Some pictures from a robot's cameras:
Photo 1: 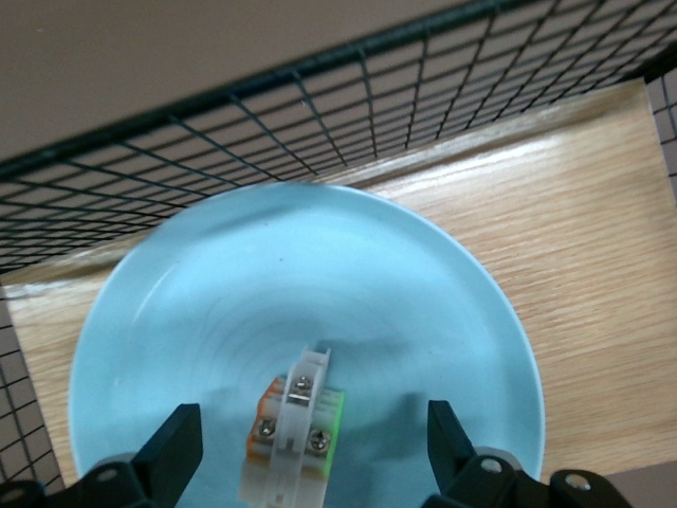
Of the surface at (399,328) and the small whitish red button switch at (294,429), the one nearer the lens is the small whitish red button switch at (294,429).
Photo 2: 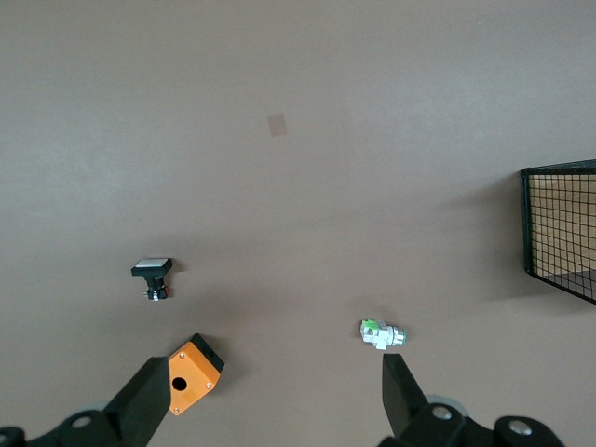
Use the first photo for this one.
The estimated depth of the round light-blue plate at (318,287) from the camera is 18.1 centimeters.
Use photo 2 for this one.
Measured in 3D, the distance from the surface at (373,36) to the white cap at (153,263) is 45.6 centimeters.
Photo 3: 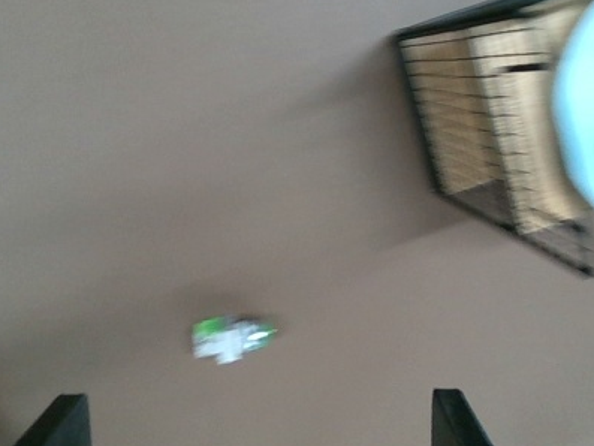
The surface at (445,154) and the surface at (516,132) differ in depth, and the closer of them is the surface at (516,132).
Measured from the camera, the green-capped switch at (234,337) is 53.8 centimeters away.
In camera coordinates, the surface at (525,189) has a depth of 39.9 centimeters.
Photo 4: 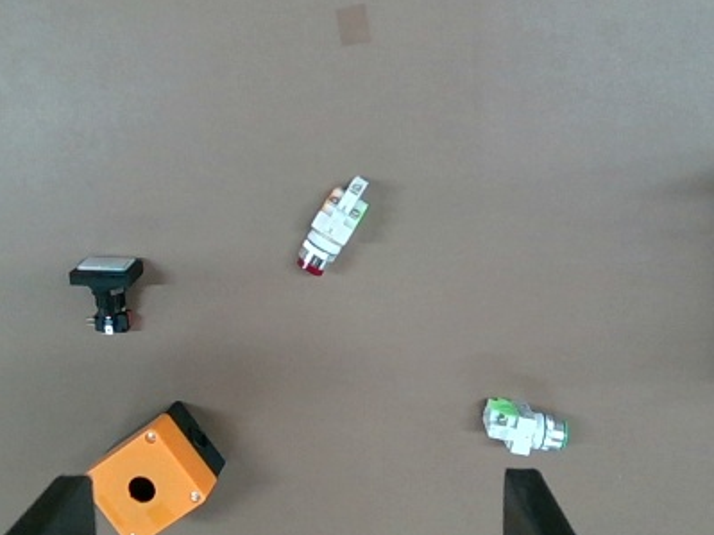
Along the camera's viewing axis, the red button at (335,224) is 53.6 centimeters out.
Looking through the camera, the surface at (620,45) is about 52.4 centimeters away.
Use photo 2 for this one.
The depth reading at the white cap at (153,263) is 54.1 centimeters.
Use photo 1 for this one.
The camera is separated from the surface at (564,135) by 20.5 centimeters.
